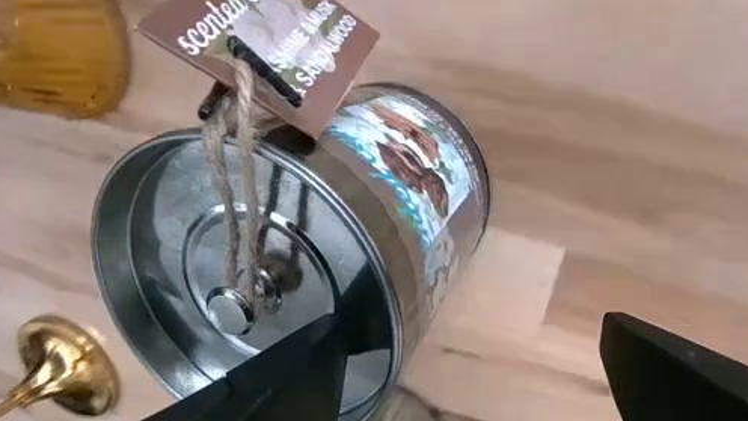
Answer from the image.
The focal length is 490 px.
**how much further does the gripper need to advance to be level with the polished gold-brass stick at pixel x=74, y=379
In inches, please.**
Around 3.9 inches

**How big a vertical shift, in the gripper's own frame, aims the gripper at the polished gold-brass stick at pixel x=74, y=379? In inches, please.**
Down: 3.4 inches

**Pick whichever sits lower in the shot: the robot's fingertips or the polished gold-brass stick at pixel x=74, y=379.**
The polished gold-brass stick at pixel x=74, y=379

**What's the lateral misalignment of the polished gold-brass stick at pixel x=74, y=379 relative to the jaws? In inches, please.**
Left: 7.3 inches

